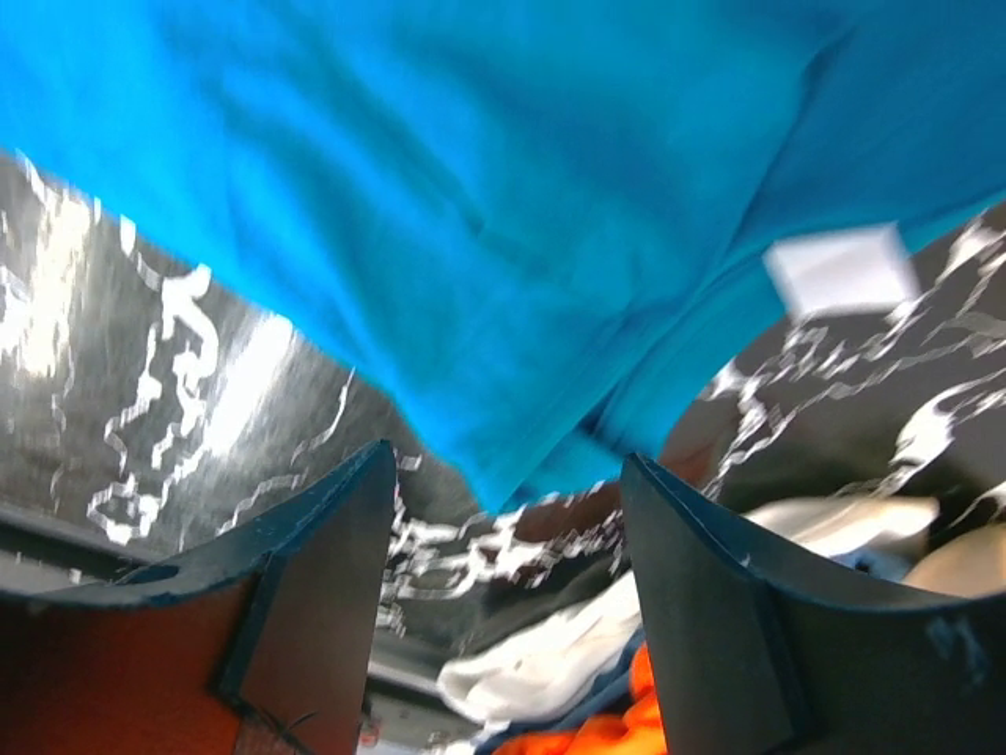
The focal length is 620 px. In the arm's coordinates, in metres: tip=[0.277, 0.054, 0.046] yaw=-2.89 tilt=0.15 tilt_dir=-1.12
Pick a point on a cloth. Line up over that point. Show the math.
Cloth: at (514, 205)
Spot straight below the gripper: (505, 400)
Gap right in the picture ≈ 0.003 m
Gap up in the picture ≈ 0.056 m
Picture right, in the arm's axes = (cos(yaw), sin(yaw)) = (cos(-2.89), sin(-2.89)) = (-0.969, -0.249)
Picture up, in the arm's axes = (-sin(yaw), cos(yaw)) = (0.249, -0.969)
Move = gap right × picture right + gap up × picture up = 0.003 × (-0.969, -0.249) + 0.056 × (0.249, -0.969) = (0.011, -0.055) m
New position = tip + move = (0.277, 0.054) + (0.011, -0.055) = (0.288, -0.001) m
Distance to move = √(0.011² + (-0.055)²) = 0.056 m
Lined up to begin with (within 0.02 m)? 0.056 ≥ 0.02, so no
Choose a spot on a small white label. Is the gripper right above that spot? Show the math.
Small white label: at (843, 271)
Spot straight below the gripper: (505, 400)
Gap right in the picture ≈ 0.077 m
Gap up in the picture ≈ 0.041 m
Picture right, in the arm's axes = (cos(yaw), sin(yaw)) = (cos(-2.89), sin(-2.89)) = (-0.969, -0.249)
Picture up, in the arm's axes = (-sin(yaw), cos(yaw)) = (0.249, -0.969)
Move = gap right × picture right + gap up × picture up = 0.077 × (-0.969, -0.249) + 0.041 × (0.249, -0.969) = (-0.064, -0.059) m
New position = tip + move = (0.277, 0.054) + (-0.064, -0.059) = (0.213, -0.005) m
Distance to move = √((-0.064)² + (-0.059)²) = 0.087 m
Lined up (within 0.02 m)? 0.087 ≥ 0.02, so no
